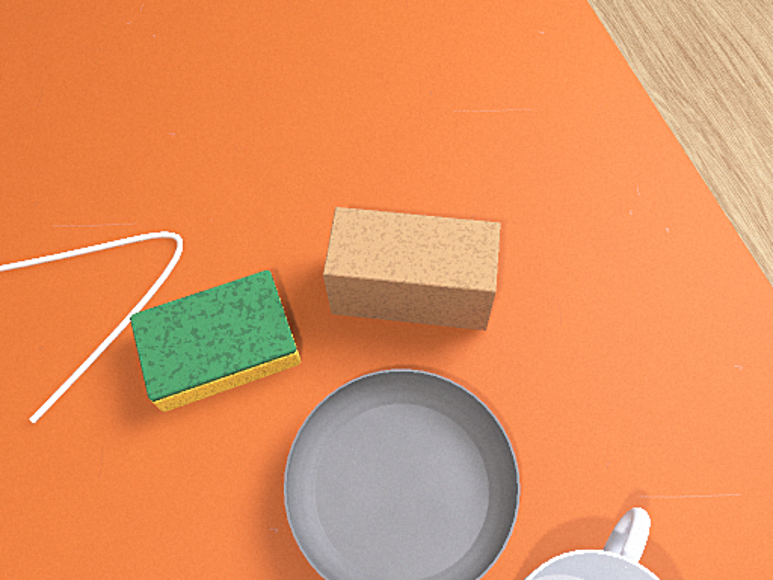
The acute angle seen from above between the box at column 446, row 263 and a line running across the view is 7°.
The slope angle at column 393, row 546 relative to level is 0°.
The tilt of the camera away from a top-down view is 26°.
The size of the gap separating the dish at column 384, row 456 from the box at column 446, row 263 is 0.047 m.
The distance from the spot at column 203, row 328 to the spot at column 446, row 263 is 0.176 m.
